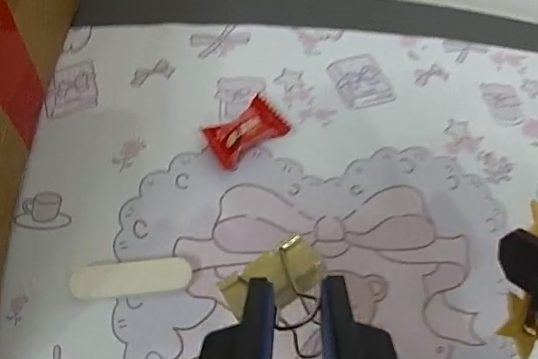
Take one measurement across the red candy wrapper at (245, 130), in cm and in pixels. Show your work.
Actual size: about 4.4 cm
Opposite edges: (213, 151), (277, 111)
Size in pixels = sqrt((277 - 213)^2 + (151 - 111)^2) = 75 px
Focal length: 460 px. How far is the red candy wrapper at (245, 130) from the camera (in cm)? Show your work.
Distance from the camera = focal length * actual size / size in pixels = 460 * 4.4 / 75 = 27.0 cm
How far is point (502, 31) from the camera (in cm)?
36.1
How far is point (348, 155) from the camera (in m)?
0.276
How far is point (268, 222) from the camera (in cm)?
24.8
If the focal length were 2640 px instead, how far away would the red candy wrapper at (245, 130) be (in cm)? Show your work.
Distance from the camera = focal length * actual size / size in pixels = 2640 * 4.4 / 75 = 154.9 cm
